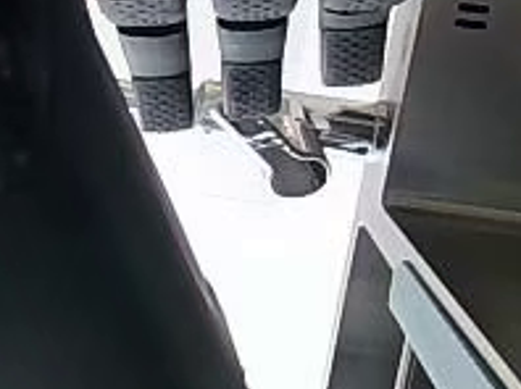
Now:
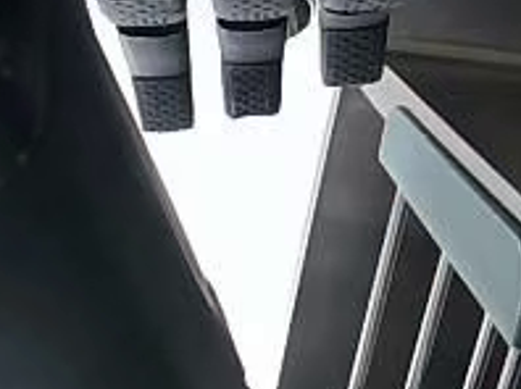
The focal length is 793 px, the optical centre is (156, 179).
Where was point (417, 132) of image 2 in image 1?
[418, 287]
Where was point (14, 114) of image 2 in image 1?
on the gripper
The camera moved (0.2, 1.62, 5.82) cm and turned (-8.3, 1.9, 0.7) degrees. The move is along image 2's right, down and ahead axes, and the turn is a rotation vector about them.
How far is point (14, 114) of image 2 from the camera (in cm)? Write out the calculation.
In image 1: it moves with the camera, so can't triangulate
Depth ≈ 6.1 cm
